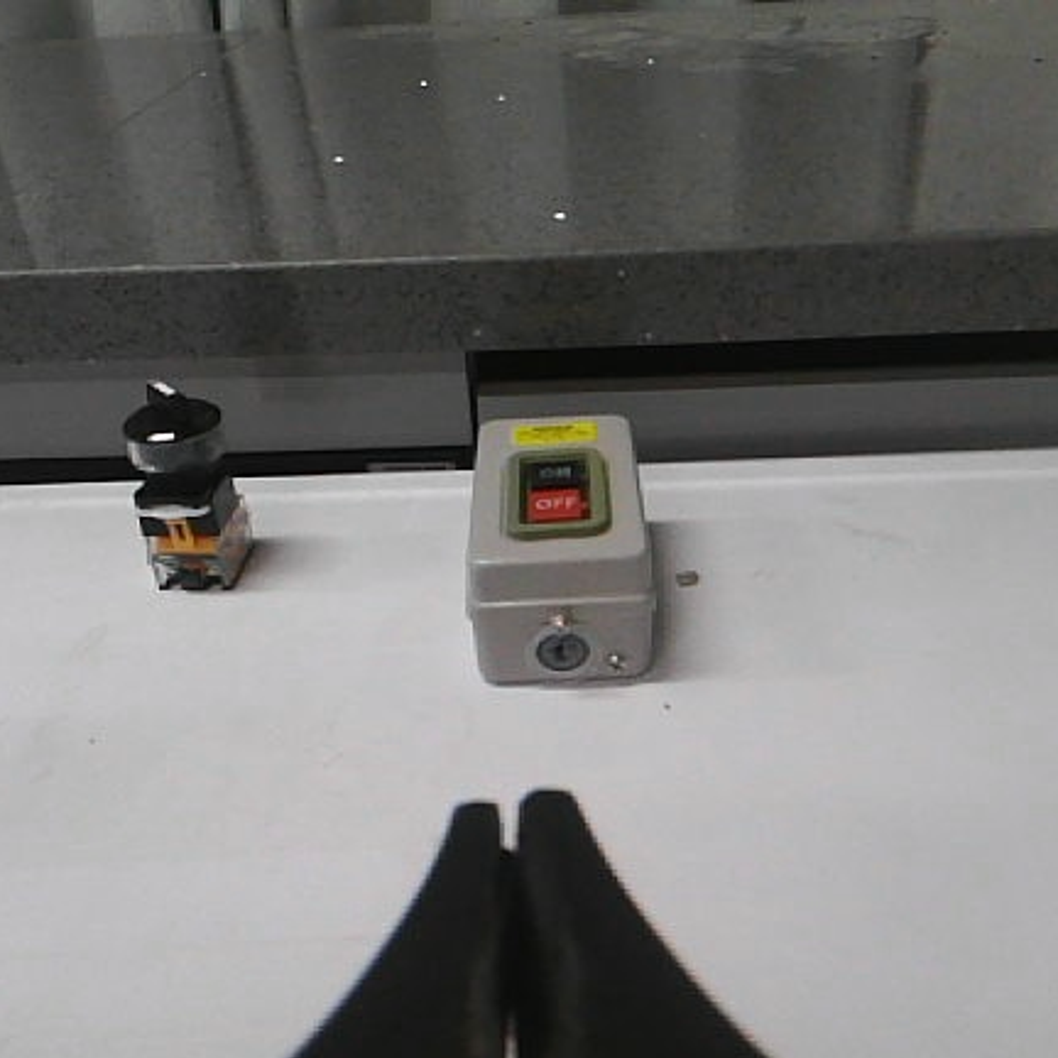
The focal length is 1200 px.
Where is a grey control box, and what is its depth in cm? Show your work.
Location: (559, 574)
Opposite edges: (468, 549), (650, 549)
Span in pixels = 650 - 468 = 182 px
Actual span ~ 5.6 cm
Distance = focal length * actual span / span in pixels = 1200 * 5.6 / 182 = 36.9 cm
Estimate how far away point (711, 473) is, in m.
0.51
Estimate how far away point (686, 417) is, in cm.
51.4
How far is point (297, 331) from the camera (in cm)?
48.4
